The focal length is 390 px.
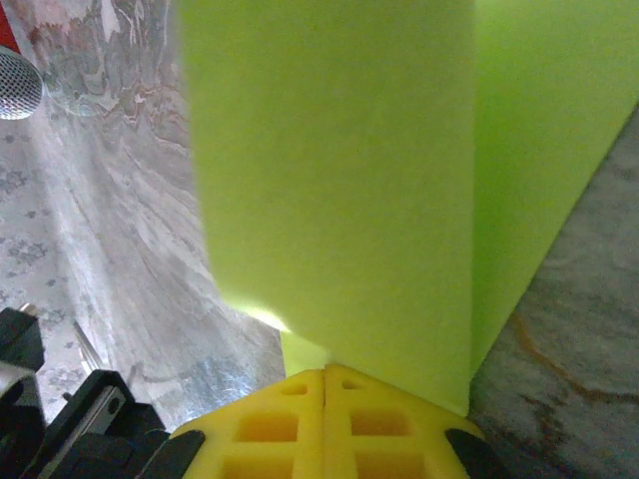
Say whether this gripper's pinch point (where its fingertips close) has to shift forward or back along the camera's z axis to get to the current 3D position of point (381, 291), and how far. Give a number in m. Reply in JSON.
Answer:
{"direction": "back", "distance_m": 0.018}

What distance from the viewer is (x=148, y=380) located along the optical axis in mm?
278

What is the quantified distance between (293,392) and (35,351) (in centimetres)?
7.3

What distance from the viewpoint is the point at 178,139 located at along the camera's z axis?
5.17 inches

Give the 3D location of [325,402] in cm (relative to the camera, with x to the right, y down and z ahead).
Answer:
(0.1, 3.1, 7.3)

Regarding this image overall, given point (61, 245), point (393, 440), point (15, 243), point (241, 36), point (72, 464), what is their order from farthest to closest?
point (15, 243) → point (61, 245) → point (72, 464) → point (241, 36) → point (393, 440)

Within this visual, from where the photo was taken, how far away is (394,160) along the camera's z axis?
0.065m

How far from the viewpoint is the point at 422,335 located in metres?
0.070

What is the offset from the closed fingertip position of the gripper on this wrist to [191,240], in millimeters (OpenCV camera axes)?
(-50, -35, 52)

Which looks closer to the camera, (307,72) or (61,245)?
(307,72)

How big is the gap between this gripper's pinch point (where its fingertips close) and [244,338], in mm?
46

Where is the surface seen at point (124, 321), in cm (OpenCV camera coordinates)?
(-14.9, 6.2, 29.3)

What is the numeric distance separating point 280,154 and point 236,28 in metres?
0.031

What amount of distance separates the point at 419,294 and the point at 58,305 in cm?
73.3

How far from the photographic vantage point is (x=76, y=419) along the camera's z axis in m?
0.142

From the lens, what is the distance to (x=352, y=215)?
0.076 m

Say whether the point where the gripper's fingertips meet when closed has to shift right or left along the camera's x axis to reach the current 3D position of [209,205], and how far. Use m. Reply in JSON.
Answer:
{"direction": "left", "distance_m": 0.036}

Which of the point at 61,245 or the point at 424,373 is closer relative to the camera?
the point at 424,373

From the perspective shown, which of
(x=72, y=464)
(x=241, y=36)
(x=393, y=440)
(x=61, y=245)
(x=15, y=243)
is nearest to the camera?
(x=393, y=440)

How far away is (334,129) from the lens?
0.241 ft

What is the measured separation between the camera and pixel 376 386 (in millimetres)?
79

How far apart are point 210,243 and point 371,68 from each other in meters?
0.086

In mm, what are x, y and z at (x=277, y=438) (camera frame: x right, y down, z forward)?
(-8, 36, 71)

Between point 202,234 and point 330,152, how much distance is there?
0.075 m

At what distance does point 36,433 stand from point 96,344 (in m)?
0.407

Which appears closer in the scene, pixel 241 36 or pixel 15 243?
pixel 241 36

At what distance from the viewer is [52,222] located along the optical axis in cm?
51.0
